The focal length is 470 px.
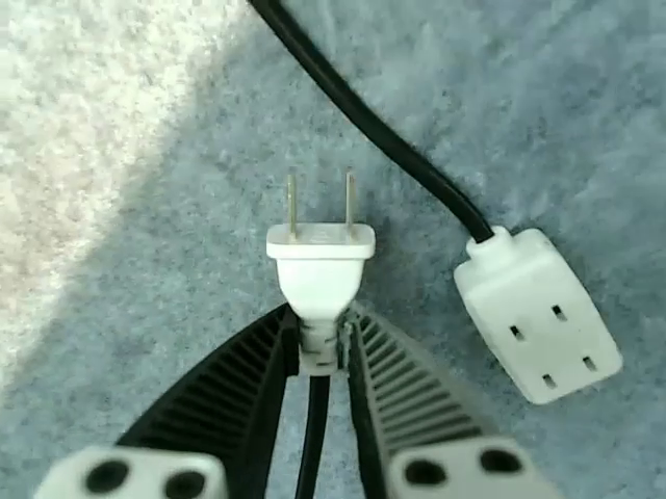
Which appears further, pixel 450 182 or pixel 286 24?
pixel 450 182

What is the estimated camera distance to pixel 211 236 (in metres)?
0.132

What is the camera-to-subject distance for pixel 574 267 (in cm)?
14.1

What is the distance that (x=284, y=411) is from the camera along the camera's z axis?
169 millimetres

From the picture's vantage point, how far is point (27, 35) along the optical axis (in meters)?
0.104

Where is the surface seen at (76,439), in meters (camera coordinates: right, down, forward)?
(-0.094, 0.070, 0.173)

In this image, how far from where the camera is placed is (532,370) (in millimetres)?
135

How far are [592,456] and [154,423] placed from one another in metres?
0.180

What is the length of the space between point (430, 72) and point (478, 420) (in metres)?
0.077

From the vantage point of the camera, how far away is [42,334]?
147mm

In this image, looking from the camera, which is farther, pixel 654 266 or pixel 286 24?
pixel 654 266

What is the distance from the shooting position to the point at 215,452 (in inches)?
3.20

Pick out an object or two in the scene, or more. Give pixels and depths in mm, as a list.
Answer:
- two-prong plug (319,261): 112 mm
- outlet socket (536,313): 127 mm

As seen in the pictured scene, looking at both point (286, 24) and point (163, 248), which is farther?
point (163, 248)

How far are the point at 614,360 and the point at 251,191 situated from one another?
111 millimetres

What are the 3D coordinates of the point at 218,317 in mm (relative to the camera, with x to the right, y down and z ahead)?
(-36, 21, 146)

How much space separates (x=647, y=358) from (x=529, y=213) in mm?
78

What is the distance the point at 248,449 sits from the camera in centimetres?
8.4
